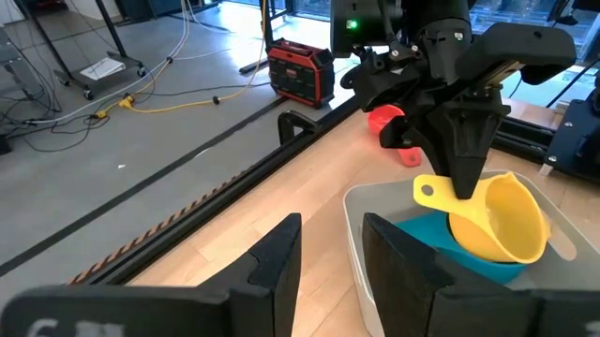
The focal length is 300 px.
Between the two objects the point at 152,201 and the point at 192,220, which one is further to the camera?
the point at 152,201

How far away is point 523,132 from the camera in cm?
46.7

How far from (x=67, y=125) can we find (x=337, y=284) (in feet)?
9.14

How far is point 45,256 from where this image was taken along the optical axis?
4.692 ft

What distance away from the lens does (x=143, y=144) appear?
2091 mm

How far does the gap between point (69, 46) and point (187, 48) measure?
1.34 metres

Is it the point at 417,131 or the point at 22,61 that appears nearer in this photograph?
the point at 417,131

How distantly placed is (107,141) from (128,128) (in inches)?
7.33

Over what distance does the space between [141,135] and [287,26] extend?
2354 mm

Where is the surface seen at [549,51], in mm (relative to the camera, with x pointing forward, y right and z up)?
(190, 156, 76)

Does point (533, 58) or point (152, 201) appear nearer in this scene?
point (533, 58)

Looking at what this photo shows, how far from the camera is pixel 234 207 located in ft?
1.37

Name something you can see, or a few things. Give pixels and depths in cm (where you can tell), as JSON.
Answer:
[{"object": "teal cup", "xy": [441, 245]}, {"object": "yellow plastic measuring cup", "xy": [502, 223], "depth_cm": 28.6}, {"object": "pale grey translucent basket", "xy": [375, 199], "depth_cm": 33.3}]

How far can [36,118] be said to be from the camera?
2.44 metres

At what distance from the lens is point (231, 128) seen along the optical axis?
7.092 ft

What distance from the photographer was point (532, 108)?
53.7 cm

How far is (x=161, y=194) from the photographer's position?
1704 millimetres

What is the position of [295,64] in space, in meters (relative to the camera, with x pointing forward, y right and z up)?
(2.158, -0.051, 0.768)
